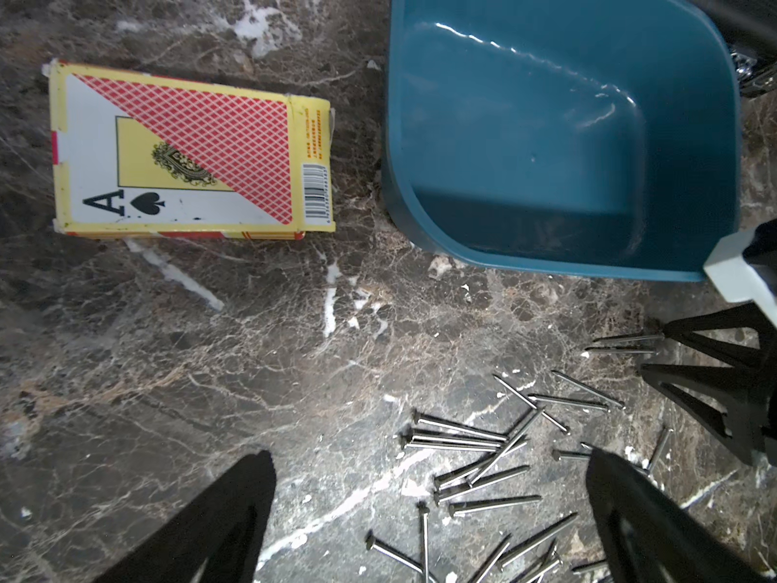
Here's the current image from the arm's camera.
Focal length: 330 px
In camera coordinates, the card box at (190, 151) has a depth of 15 centimeters.
In the photo, the card box at (190, 151) is found to the left of the gripper.
In the wrist camera image, the vertical offset of the card box at (190, 151) from the gripper's pointing line is 7 centimeters up.
